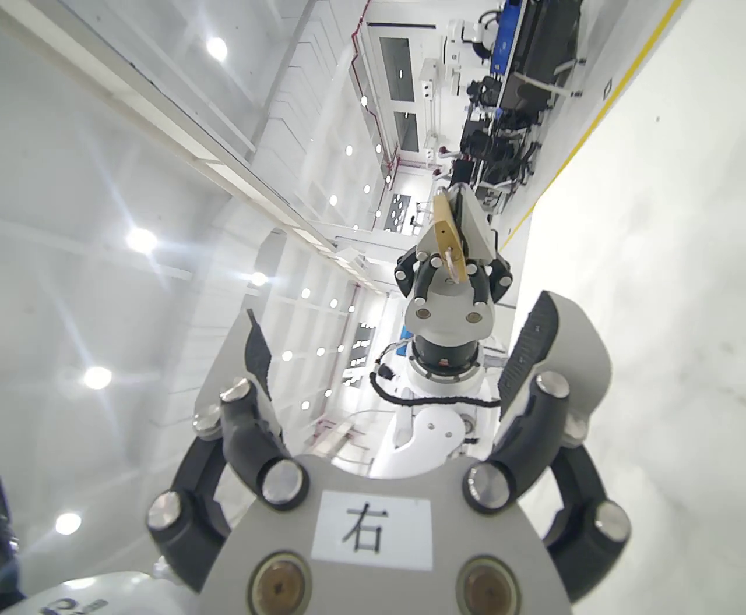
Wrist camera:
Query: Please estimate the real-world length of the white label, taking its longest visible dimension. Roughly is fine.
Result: About 26 mm.
